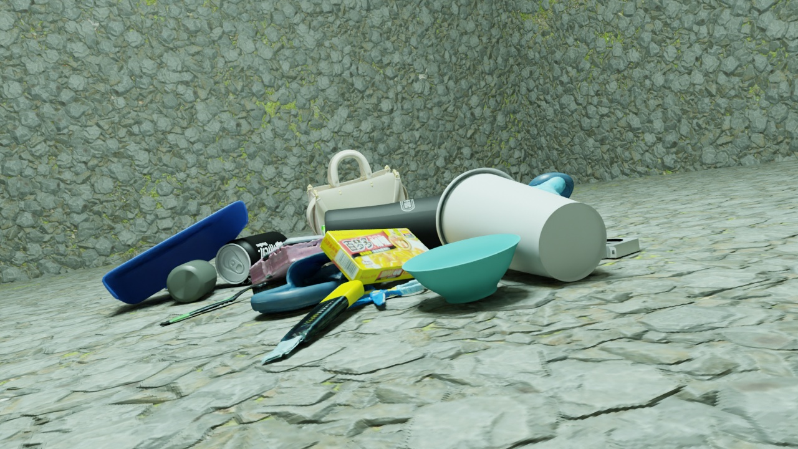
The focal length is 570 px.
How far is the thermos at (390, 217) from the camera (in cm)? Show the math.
Opposite edges: (324, 227), (435, 222)
True size parallel to the image plane ≈ 17.6 cm
Size in pixels = √((435 − 324)² + (227 − 222)²) = 111 px
Depth = focal length × true size / size in pixels = 570 × 17.6 / 111 = 90.4 cm
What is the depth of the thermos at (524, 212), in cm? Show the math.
Opposite edges: (442, 195), (603, 257)
True size parallel to the image plane ≈ 20.5 cm
Size in pixels = √((603 − 442)² + (257 − 195)²) = 173 px
Depth = focal length × true size / size in pixels = 570 × 20.5 / 173 = 67.5 cm
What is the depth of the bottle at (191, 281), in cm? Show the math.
Opposite edges: (166, 281), (216, 281)
True size parallel to the image plane ≈ 8.0 cm
Size in pixels = 216 − 166 = 50 px
Depth = focal length × true size / size in pixels = 570 × 8.0 / 50 = 91.2 cm
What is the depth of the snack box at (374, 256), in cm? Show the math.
Opposite edges: (324, 253), (428, 249)
True size parallel to the image plane ≈ 13.2 cm
Size in pixels = √((428 − 324)² + (253 − 249)²) = 104 px
Depth = focal length × true size / size in pixels = 570 × 13.2 / 104 = 72.3 cm
